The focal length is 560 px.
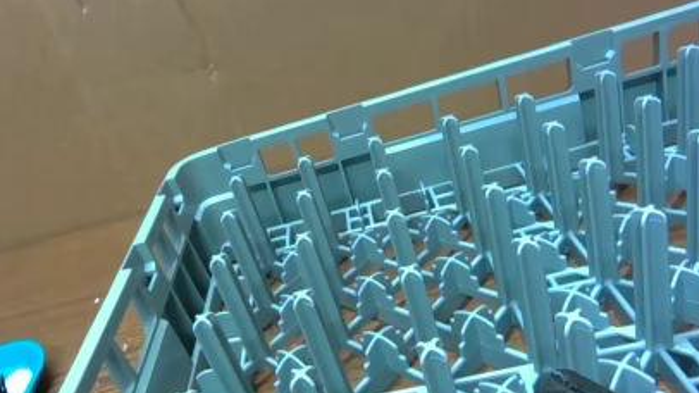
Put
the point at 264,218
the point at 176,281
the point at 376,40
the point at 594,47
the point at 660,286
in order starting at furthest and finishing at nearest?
the point at 376,40 > the point at 264,218 > the point at 594,47 > the point at 176,281 > the point at 660,286

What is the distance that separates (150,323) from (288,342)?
0.102 m

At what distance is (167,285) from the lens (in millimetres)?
348

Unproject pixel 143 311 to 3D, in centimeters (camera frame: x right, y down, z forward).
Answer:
(-12.0, 6.7, 31.3)

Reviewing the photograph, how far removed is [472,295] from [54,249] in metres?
0.503

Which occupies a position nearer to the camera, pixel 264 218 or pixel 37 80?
pixel 264 218

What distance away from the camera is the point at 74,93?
577 mm

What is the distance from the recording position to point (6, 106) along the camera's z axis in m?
0.581

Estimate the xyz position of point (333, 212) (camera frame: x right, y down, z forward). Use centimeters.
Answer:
(-1.5, 1.4, 47.3)

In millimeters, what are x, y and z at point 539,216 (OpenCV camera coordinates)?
(135, 14, 426)

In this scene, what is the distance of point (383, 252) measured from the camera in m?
0.419

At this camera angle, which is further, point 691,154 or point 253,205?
point 253,205

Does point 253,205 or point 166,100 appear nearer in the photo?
point 253,205

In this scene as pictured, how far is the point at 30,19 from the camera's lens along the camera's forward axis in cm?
53.9

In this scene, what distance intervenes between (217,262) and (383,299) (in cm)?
10.8

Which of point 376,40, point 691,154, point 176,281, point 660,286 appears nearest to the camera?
point 660,286

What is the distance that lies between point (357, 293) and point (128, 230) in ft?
1.171

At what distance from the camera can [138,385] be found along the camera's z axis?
278mm

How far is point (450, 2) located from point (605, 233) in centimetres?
31.2

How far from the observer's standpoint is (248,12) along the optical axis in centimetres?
54.8

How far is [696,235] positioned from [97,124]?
0.549 meters

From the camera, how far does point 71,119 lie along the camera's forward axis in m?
0.591

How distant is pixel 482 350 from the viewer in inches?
12.11
